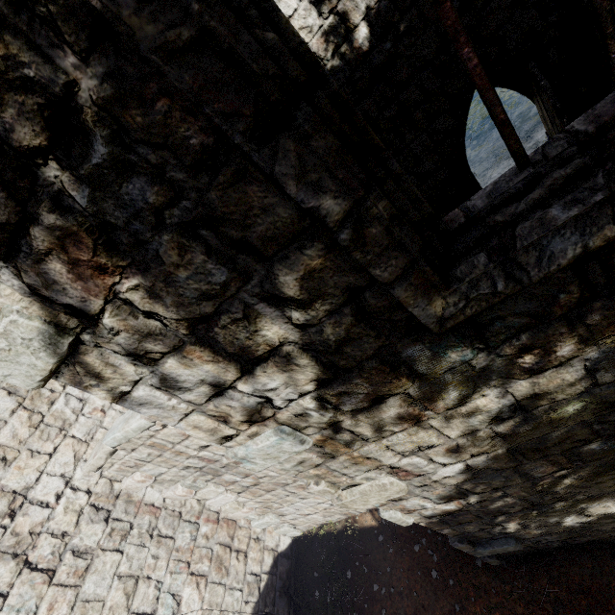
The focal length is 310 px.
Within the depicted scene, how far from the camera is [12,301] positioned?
4.88 feet

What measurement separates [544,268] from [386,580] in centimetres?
751

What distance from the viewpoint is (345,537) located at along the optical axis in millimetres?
7355

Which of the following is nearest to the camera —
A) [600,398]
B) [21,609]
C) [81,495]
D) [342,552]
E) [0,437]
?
[600,398]

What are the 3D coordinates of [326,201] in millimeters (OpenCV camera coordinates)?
(68, -387, 1120)

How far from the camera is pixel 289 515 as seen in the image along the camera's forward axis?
7.50 meters

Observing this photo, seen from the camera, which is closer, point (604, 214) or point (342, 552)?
point (604, 214)

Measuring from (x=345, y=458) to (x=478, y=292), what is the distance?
1863 millimetres

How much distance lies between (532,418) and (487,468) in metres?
0.84

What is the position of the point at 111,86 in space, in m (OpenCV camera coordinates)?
(-0.60, -0.68, 0.94)

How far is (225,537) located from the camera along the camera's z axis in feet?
23.5

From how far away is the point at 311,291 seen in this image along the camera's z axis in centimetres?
145

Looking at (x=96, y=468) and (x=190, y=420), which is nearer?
(x=190, y=420)

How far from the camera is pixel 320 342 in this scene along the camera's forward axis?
168 cm

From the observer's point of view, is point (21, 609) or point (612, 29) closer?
point (612, 29)

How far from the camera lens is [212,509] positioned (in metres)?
7.29

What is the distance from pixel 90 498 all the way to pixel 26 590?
135 cm

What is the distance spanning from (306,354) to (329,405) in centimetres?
54

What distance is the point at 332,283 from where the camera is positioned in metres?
1.43

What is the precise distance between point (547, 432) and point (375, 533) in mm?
6153

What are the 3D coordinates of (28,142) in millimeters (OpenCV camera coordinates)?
(-945, -558, 1041)

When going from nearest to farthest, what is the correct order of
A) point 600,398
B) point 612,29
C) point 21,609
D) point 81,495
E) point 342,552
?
point 612,29, point 600,398, point 21,609, point 81,495, point 342,552

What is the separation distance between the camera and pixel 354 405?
208 centimetres
